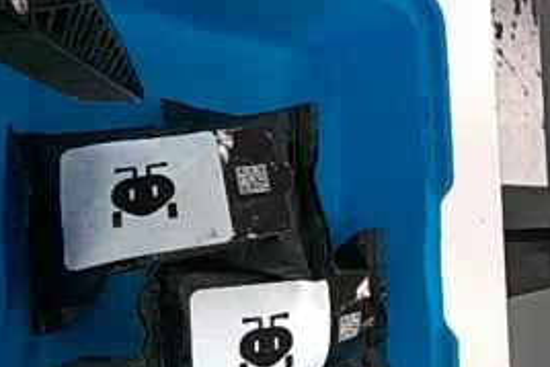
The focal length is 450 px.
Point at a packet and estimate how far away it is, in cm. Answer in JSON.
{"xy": [144, 197], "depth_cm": 18.0}
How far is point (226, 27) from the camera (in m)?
0.25
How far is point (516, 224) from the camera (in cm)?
179.4
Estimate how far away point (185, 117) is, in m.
0.23
